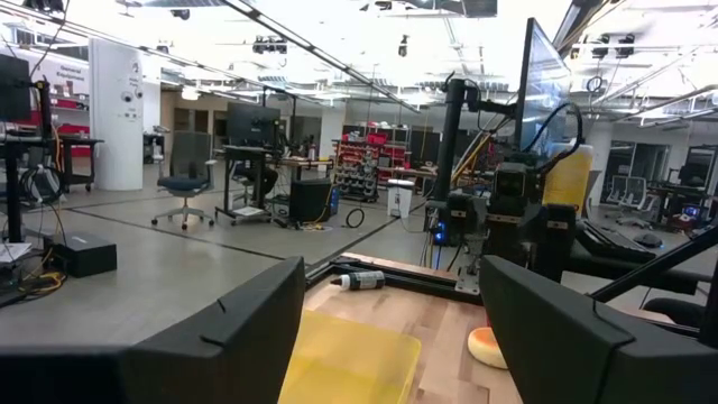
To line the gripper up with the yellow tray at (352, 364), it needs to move 0.024 m left.
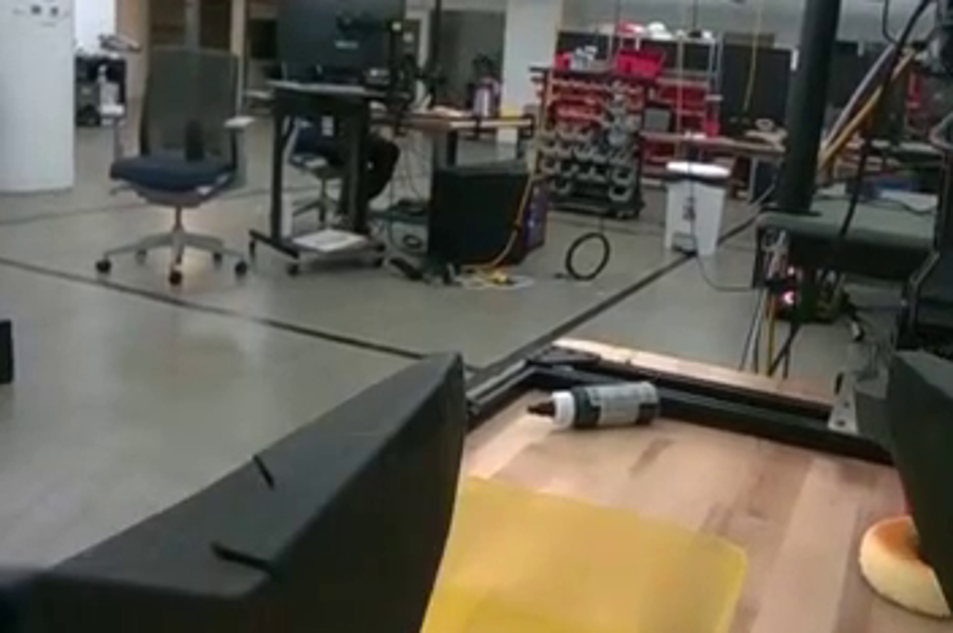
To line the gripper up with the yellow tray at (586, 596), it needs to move 0.021 m left.
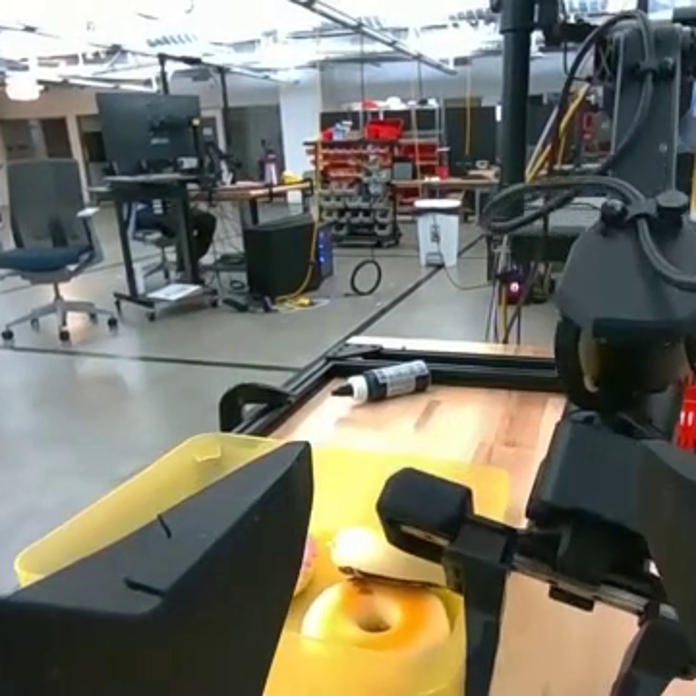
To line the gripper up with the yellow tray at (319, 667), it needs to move 0.062 m left.
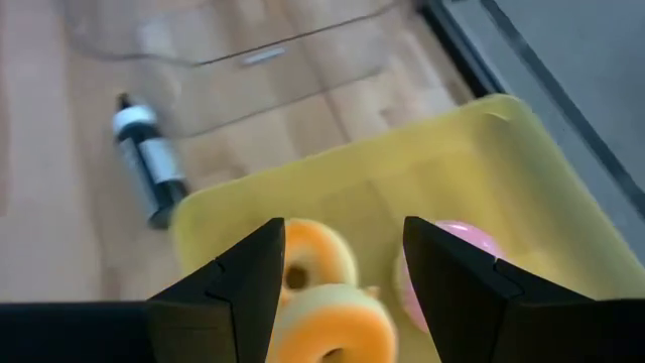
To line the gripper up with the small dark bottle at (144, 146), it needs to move 0.140 m left.
